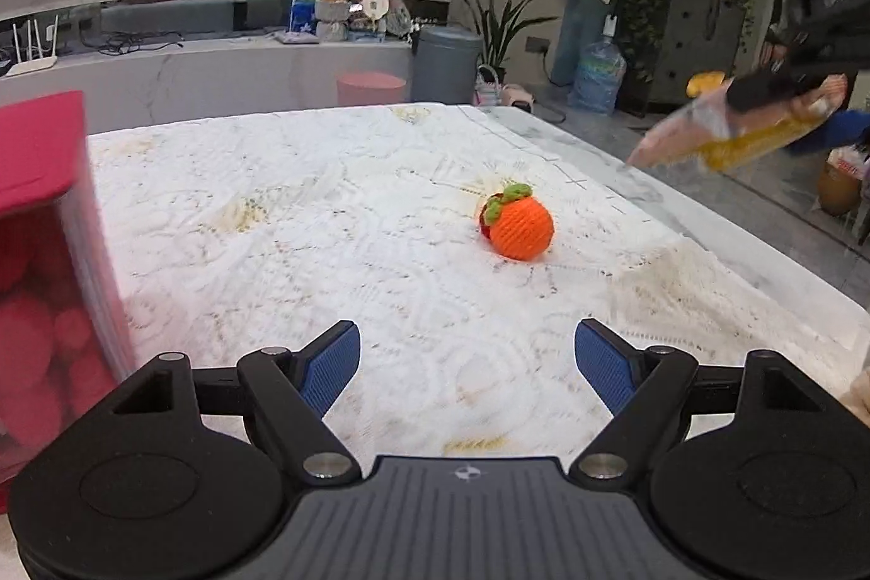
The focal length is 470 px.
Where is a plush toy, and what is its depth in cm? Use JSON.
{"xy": [519, 226], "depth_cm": 29.7}
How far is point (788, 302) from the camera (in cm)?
32.0
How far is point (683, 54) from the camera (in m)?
2.65
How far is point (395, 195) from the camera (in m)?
0.36
